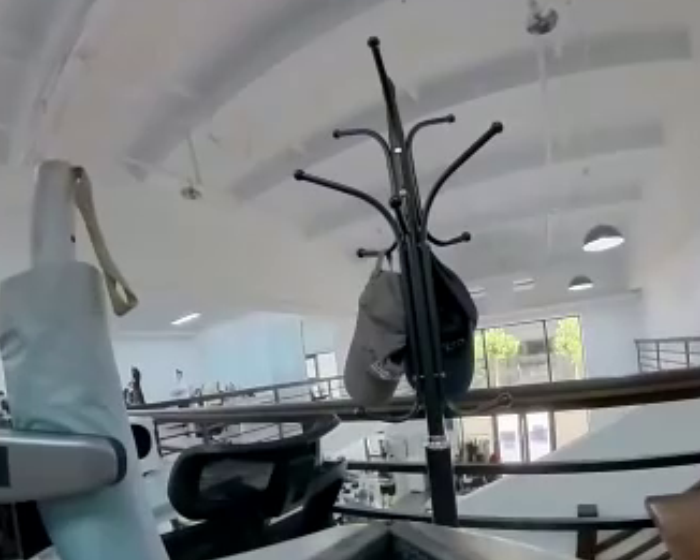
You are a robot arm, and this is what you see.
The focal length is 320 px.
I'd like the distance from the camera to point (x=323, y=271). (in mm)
Roughly 5960 mm.
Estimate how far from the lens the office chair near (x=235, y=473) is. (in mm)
The depth is 435 mm.
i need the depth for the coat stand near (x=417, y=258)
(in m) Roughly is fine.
Estimated at 0.55 m.
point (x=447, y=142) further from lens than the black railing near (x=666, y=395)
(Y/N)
Y
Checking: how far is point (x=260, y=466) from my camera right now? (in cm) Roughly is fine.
It's about 45 cm away.
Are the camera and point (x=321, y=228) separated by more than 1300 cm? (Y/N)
N
